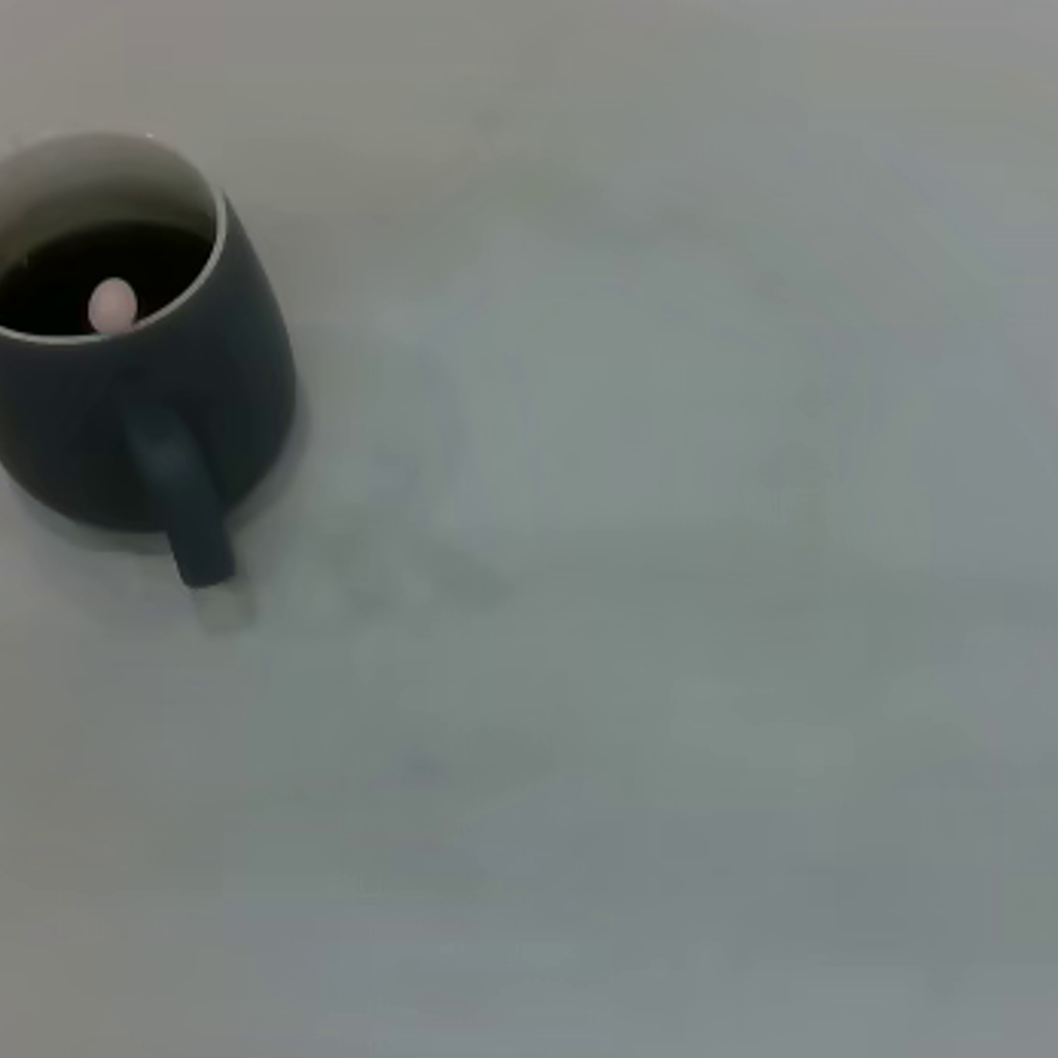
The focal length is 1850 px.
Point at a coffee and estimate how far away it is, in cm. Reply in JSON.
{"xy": [41, 300], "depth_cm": 55.1}
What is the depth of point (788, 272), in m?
0.62
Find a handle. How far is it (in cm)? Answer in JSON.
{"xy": [169, 461], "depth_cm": 51.6}
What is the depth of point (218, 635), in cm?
55.4
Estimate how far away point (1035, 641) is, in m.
0.55
